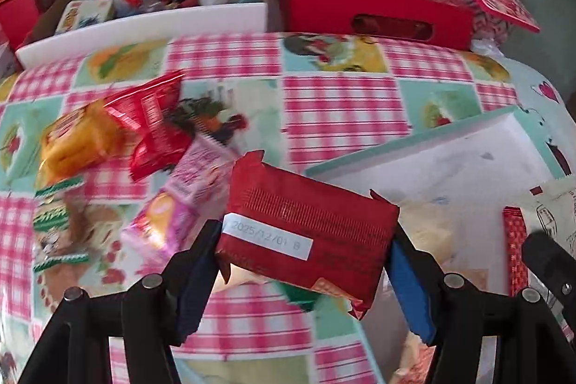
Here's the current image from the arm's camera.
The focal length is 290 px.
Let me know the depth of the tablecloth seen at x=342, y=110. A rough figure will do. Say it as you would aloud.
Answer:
twenty-eight centimetres
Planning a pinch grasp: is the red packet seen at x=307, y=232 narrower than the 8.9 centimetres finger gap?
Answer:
yes
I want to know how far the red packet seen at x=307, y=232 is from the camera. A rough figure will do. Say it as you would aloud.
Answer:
ten centimetres
